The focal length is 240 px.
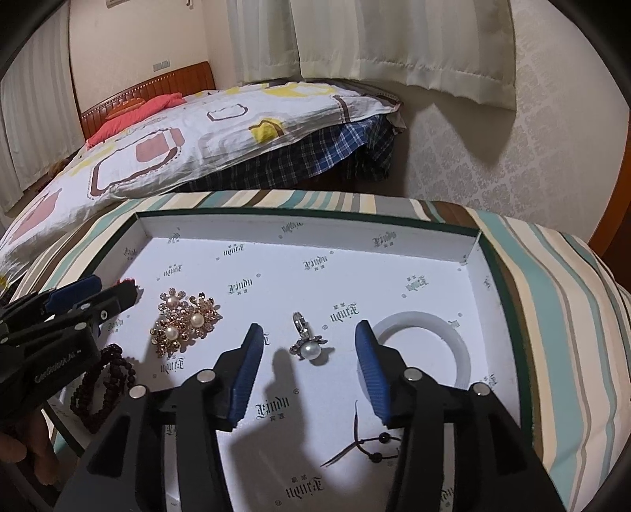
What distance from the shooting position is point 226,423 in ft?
0.203

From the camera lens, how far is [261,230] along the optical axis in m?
0.194

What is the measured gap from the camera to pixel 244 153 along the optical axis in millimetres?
492

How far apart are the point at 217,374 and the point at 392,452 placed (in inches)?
3.72

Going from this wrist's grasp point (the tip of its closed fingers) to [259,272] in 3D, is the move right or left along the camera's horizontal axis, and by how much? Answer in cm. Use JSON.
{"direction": "left", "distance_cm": 3.7}

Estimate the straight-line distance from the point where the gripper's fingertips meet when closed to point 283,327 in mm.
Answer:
25

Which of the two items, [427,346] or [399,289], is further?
[399,289]

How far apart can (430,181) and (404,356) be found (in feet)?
2.516

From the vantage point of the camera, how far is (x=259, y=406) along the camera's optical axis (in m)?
0.114

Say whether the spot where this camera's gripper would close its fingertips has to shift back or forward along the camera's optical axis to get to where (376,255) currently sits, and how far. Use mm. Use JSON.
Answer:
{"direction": "forward", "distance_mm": 54}

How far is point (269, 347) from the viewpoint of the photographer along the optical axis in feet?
0.456

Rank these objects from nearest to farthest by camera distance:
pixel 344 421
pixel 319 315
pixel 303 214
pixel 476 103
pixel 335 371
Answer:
1. pixel 344 421
2. pixel 335 371
3. pixel 319 315
4. pixel 303 214
5. pixel 476 103

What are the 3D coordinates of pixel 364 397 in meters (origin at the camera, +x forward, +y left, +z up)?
(0.114, -0.030, -0.069)

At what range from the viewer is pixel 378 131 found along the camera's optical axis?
2.074 feet

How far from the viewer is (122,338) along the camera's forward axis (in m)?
0.144

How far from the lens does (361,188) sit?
998 millimetres

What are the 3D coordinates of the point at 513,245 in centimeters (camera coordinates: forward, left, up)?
(19.6, -23.0, 2.7)

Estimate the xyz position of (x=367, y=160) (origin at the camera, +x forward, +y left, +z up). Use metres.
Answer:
(0.792, -0.216, 0.395)

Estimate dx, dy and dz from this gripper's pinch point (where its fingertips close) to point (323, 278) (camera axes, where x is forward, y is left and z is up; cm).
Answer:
(4.3, -1.0, 3.1)

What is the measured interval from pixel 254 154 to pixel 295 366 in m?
0.511

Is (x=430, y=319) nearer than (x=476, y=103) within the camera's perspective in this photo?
Yes

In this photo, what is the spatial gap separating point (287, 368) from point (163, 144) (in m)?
0.596

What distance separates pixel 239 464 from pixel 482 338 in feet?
0.546

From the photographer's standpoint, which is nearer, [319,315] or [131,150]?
[319,315]

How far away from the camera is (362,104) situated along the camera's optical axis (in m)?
0.580

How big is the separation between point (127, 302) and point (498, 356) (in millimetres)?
239

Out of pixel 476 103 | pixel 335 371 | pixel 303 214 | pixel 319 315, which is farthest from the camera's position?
pixel 476 103
